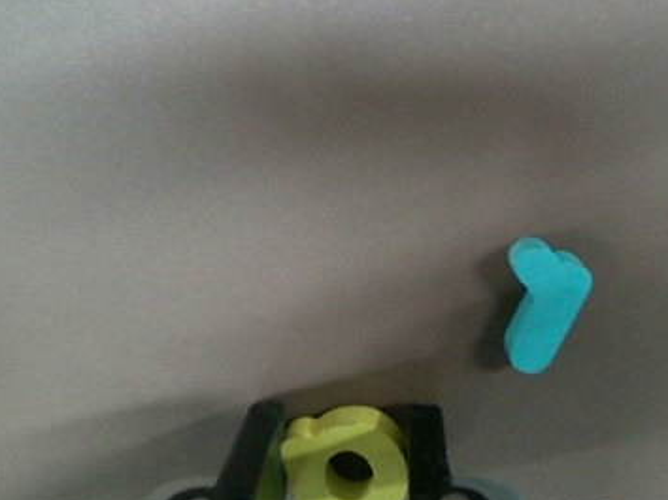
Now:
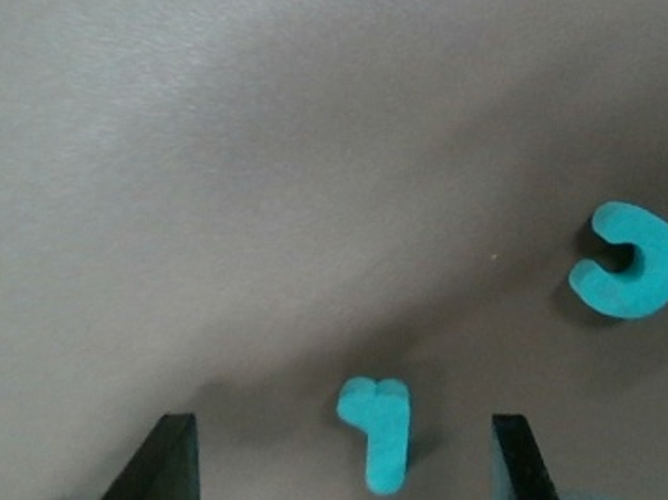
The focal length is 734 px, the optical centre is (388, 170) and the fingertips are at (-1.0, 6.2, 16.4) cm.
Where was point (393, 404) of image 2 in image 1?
[573, 274]
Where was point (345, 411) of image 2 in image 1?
[518, 261]
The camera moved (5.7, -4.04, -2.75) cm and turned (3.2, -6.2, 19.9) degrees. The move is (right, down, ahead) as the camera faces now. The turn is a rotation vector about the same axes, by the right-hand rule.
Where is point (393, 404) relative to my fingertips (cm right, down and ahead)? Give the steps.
Same point in image 1: (573, 274)
Lens distortion: small
Without the rotation = (573, 274) rotated by (-3.2, 6.2, -19.9) degrees = (693, 233)
Disparity in x = 693 - 393 = 300 px
Pixels from centre = 693 - 388 = 305 px
Depth = (focal length × move right - pixels from centre × move ahead) / disparity = (734 × 5.7 - 305 × (-2.75)) / 300 = (4183.8 - (-838.75)) / 300 = 5022.55 / 300 = 16.7 cm
Right of the camera = (x - centre x) × depth / focal length = (393 - 388) × 16.7 / 734 = 0.1 cm
Down from the camera = (y - centre y) × depth / focal length = (404 - 170) × 16.7 / 734 = 5.3 cm
From the fingertips = (right, down, depth) - fingertips = (0.1, 5.3, 16.7) - (-1.0, 6.2, 16.4) = (1.1, -0.9, 0.3) cm
Between the fingers? yes
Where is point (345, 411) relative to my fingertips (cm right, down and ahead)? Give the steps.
Same point in image 1: (518, 261)
Lens distortion: small
Without the rotation = (518, 261) rotated by (-3.2, 6.2, -19.9) degrees = (633, 240)
Disparity in x = 633 - 345 = 288 px
Pixels from centre = 633 - 388 = 245 px
Depth = (focal length × move right - pixels from centre × move ahead) / disparity = (734 × 5.7 - 245 × (-2.75)) / 288 = (4183.8 - (-673.75)) / 288 = 4857.55 / 288 = 16.9 cm
Right of the camera = (x - centre x) × depth / focal length = (345 - 388) × 16.9 / 734 = -1.0 cm
Down from the camera = (y - centre y) × depth / focal length = (411 - 170) × 16.9 / 734 = 5.5 cm
From the fingertips = (right, down, depth) - fingertips = (-1.0, 5.5, 16.9) - (-1.0, 6.2, 16.4) = (0.0, -0.7, 0.5) cm
Between the fingers? yes
